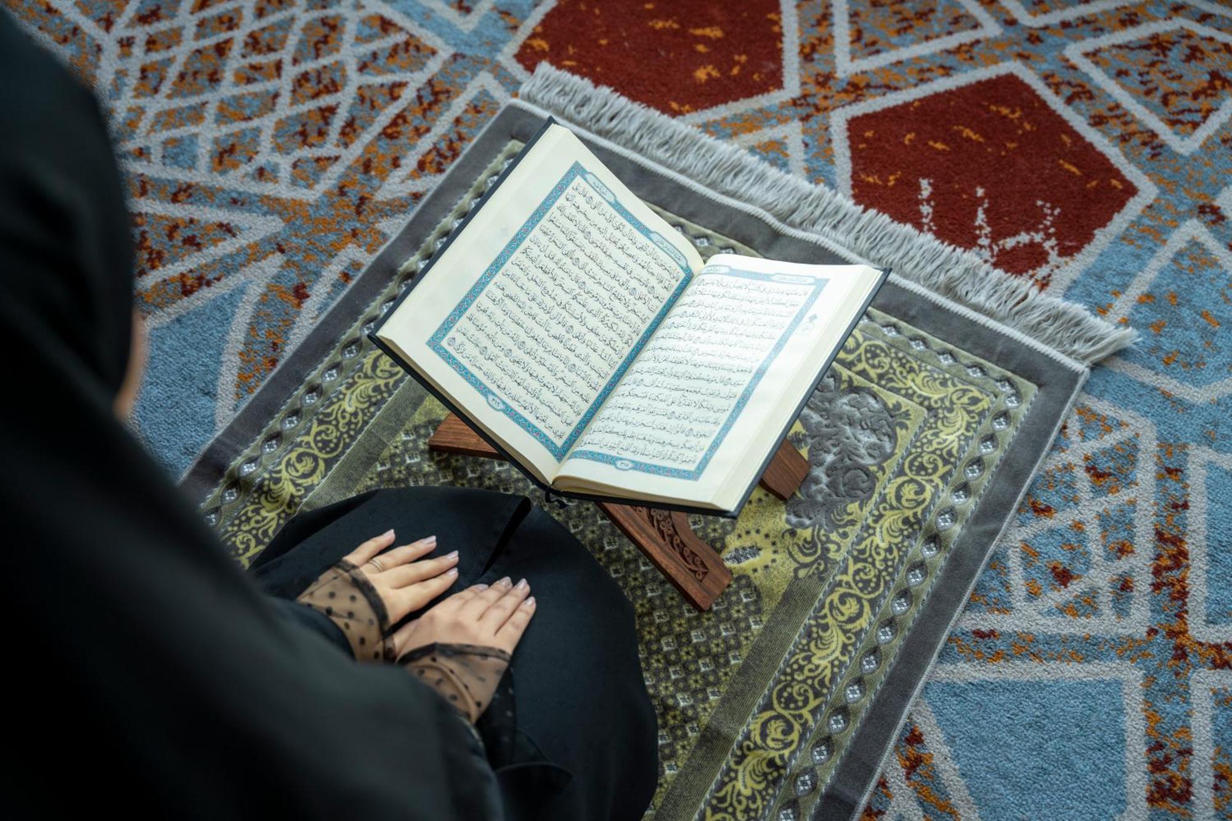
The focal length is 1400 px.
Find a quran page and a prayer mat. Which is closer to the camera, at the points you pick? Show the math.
Quran page: at (542, 300), depth ≈ 115.0 cm
Prayer mat: at (798, 556), depth ≈ 135.5 cm
Comparison: 115.0 < 135.5
Closer to the camera: quran page
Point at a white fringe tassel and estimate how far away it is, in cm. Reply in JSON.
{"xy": [829, 216], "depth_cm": 148.9}
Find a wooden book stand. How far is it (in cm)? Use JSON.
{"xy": [653, 524], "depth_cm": 130.1}
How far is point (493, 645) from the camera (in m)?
1.054
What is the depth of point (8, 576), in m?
0.709
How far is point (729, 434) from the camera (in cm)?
107.2
